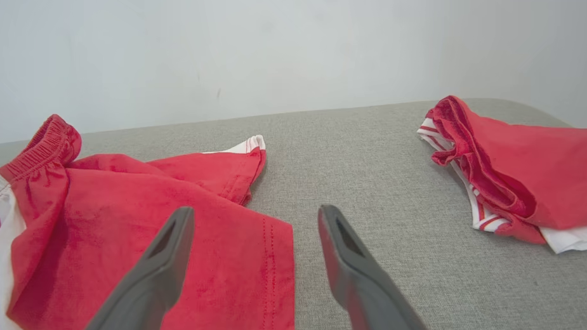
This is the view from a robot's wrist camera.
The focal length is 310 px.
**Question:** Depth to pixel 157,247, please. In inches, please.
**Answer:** 3.4in

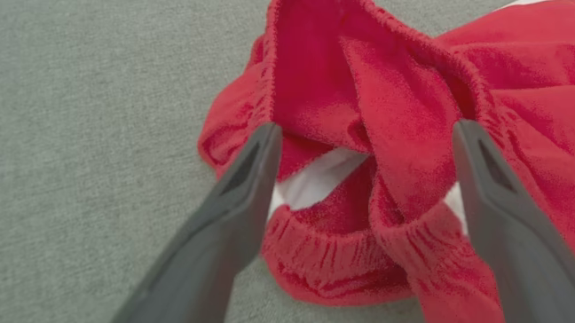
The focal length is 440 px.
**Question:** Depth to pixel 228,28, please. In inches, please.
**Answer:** 9.2in

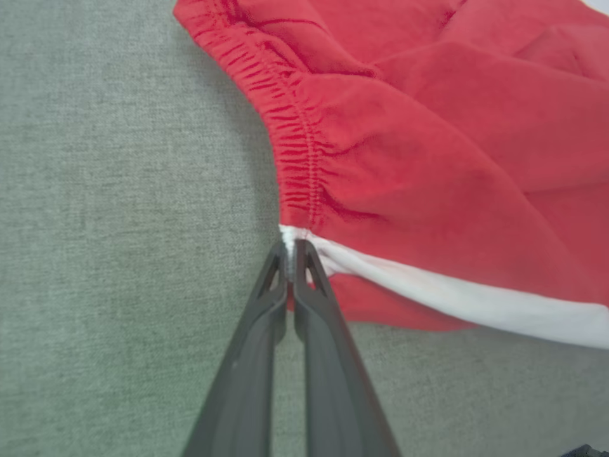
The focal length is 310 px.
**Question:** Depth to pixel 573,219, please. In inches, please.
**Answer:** 6.4in

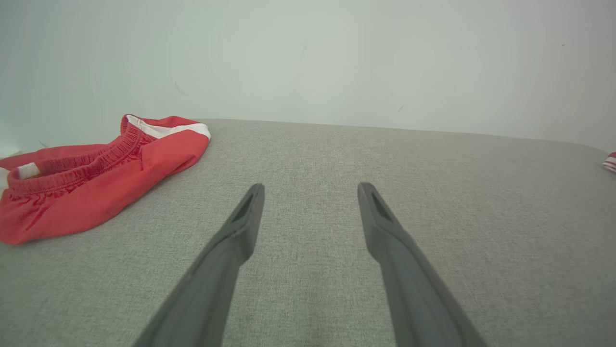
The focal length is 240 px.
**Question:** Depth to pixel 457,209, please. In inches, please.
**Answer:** 10.1in

